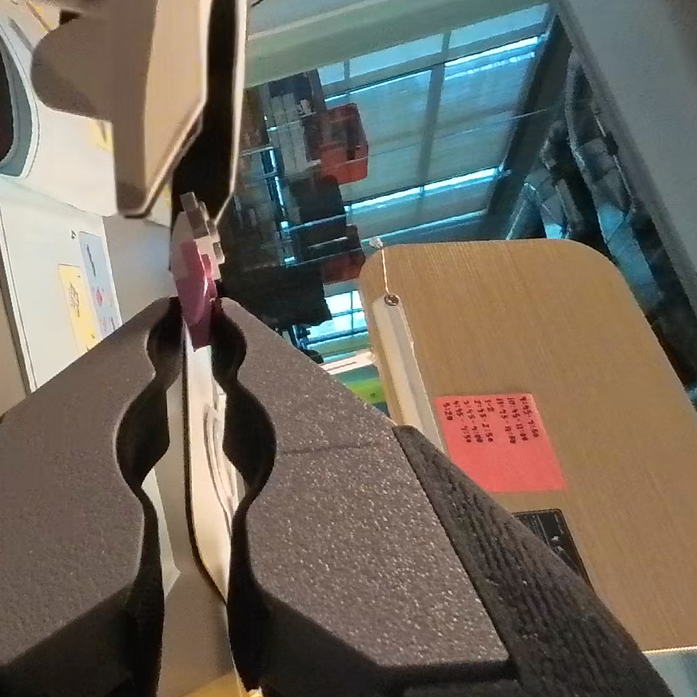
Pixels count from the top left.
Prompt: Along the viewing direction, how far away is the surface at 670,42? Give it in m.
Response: 3.518 meters

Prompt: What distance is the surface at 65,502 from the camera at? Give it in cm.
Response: 7.6 centimeters

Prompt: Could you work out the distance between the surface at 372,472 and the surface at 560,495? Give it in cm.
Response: 44.4 centimeters

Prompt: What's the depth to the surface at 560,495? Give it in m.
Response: 0.503 meters

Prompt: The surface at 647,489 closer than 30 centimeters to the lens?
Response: no

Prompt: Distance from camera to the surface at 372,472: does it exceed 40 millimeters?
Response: yes

